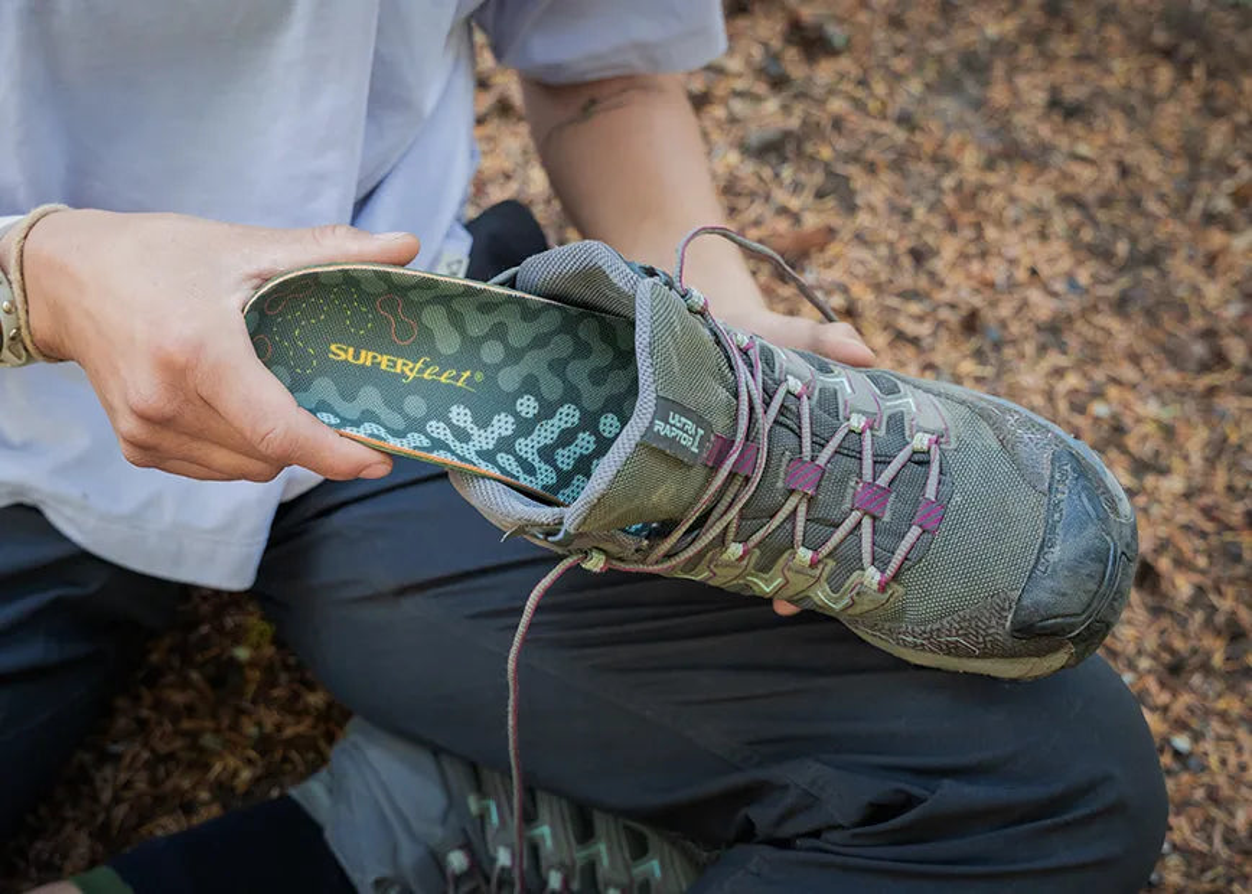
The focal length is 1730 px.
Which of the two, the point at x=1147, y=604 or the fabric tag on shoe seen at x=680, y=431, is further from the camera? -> point at x=1147, y=604
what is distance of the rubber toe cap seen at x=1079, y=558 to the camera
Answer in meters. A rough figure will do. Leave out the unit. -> 0.67
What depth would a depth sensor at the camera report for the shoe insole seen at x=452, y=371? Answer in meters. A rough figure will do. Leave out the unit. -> 0.68
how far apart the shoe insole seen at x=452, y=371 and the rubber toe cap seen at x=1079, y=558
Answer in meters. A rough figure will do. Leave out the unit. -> 0.26
